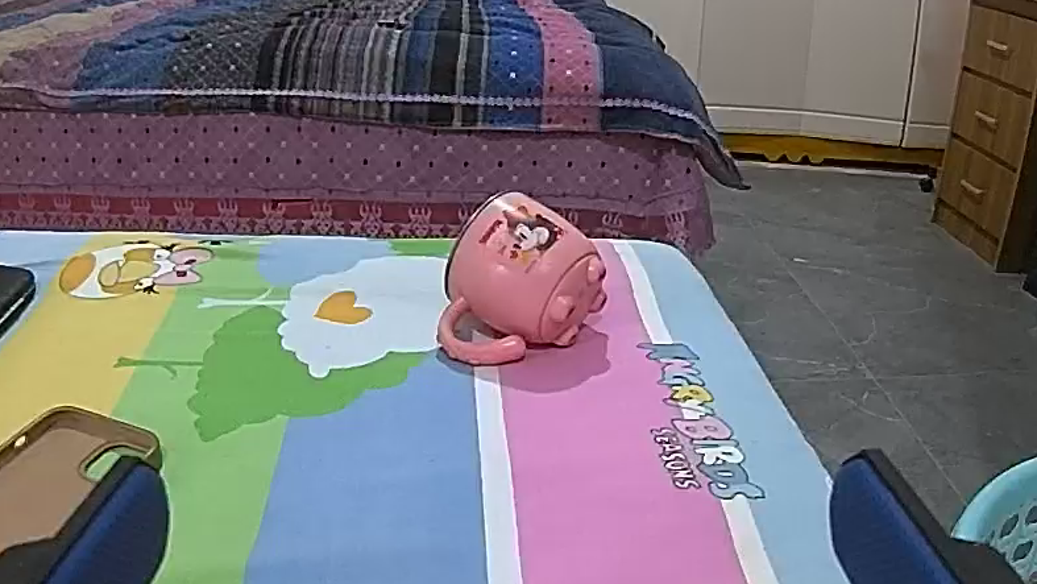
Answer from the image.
1. Pick the farther one: the pink mug or the brown phone case.
The pink mug
2. Determine whether the pink mug is narrower than 120 millimetres.
Yes
